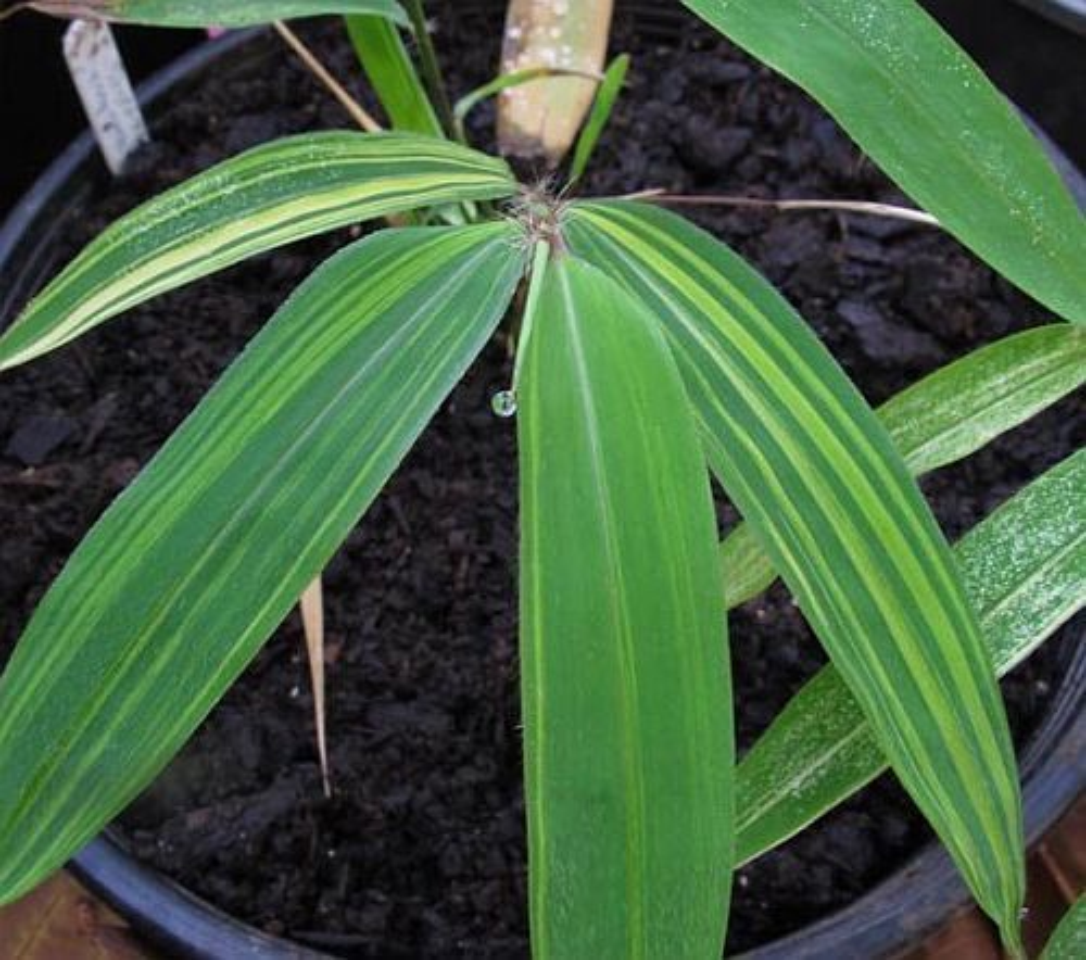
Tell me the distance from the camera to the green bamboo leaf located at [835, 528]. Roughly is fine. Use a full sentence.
The depth at the green bamboo leaf located at [835, 528] is 42 centimeters.
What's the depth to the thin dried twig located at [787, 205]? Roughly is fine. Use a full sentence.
The camera sees the thin dried twig located at [787, 205] at a depth of 58 centimeters.
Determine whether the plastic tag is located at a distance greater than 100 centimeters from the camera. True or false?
False.
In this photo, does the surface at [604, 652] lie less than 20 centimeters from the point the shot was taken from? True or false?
False.
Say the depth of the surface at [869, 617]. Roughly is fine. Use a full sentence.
The camera sees the surface at [869, 617] at a depth of 42 centimeters.
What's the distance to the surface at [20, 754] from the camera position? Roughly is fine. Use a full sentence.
The surface at [20, 754] has a depth from the camera of 41 centimeters.
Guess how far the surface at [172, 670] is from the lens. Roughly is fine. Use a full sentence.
The estimated depth of the surface at [172, 670] from the camera is 41 centimeters.
